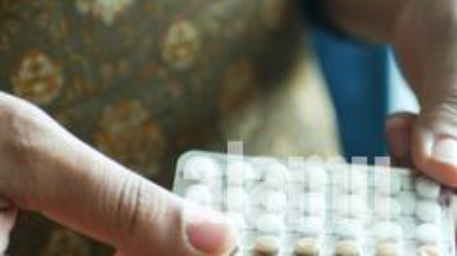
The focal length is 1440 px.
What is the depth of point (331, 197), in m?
0.454
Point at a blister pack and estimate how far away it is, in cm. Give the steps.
Pixel: (326, 216)
Edge pixels: (174, 186), (454, 241)
Size in the image = √((454 - 174)² + (241 - 186)²) = 285 px
Actual size ≈ 8.8 cm
Depth = focal length · actual size / size in the image = 1440 · 8.8 / 285 = 44.5 cm
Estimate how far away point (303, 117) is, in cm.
56.6
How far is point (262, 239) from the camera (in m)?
0.429
